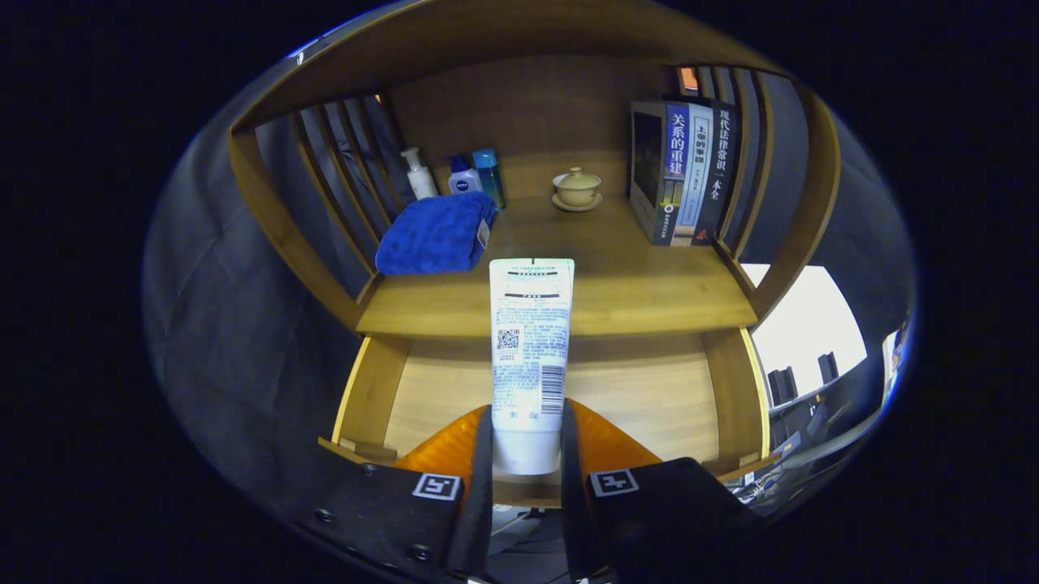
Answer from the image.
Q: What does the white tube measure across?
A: 3.4 centimeters
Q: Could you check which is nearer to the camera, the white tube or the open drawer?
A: the white tube
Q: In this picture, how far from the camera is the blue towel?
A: 35.4 centimeters
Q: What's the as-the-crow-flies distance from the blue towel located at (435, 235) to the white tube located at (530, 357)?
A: 30.4 centimeters
